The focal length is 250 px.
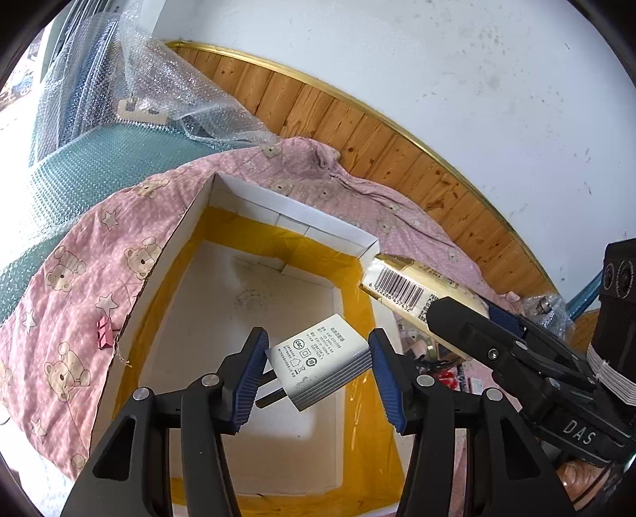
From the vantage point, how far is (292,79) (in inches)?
19.69

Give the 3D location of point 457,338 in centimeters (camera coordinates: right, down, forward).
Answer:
(6.2, 3.1, 9.4)

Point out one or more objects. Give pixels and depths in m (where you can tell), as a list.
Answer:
- white plug adapter [318,360]: 0.103 m
- pink binder clip [105,333]
- cardboard box [187,235]

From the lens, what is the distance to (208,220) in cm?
28.3

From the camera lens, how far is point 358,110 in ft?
1.745

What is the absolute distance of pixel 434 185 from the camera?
619 millimetres

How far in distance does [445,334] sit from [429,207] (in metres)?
0.671

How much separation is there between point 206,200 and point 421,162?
0.575 metres

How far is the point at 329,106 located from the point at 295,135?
0.130 metres

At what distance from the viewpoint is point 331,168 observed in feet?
2.072

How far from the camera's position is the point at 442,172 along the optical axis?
588mm

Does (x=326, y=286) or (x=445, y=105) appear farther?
(x=445, y=105)

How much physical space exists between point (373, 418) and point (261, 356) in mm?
165

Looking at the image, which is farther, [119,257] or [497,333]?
[119,257]

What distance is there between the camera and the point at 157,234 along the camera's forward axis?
0.956 ft

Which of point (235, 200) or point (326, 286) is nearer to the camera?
point (235, 200)

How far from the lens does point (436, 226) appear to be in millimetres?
689

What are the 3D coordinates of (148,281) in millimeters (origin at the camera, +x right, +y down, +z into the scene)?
(-117, 8, 140)
